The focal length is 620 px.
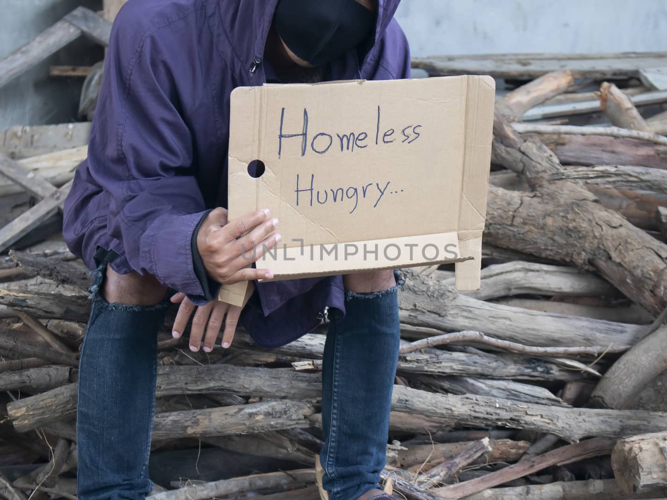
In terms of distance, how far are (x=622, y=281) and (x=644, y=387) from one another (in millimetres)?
430

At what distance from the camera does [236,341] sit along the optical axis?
1.98 metres

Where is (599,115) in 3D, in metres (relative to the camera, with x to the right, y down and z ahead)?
(1.64, -0.83, 3.80)

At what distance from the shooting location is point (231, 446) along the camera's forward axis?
207 cm

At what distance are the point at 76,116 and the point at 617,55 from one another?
3.45 metres

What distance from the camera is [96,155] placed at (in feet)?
4.97

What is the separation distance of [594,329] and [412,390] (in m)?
0.82

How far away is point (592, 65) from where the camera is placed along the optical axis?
401 centimetres

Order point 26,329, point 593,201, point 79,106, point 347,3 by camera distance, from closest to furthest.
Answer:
1. point 347,3
2. point 26,329
3. point 593,201
4. point 79,106

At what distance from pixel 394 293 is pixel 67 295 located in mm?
1014

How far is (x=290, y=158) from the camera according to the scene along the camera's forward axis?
1289 millimetres

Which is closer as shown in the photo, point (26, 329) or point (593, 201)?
point (26, 329)

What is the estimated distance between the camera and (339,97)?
130 centimetres

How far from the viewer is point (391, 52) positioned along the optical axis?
5.43ft

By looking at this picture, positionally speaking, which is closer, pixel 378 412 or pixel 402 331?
pixel 378 412

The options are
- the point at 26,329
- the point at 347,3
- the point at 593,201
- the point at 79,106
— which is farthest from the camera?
the point at 79,106

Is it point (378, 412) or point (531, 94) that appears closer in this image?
point (378, 412)

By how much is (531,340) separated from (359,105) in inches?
53.6

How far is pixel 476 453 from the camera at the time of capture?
2007 millimetres

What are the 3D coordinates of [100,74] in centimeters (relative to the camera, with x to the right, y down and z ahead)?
(-122, -92, 328)

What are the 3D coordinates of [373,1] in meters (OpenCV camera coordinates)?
(0.09, -0.53, 1.33)

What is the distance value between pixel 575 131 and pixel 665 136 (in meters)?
0.67

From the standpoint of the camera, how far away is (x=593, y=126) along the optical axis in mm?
3328
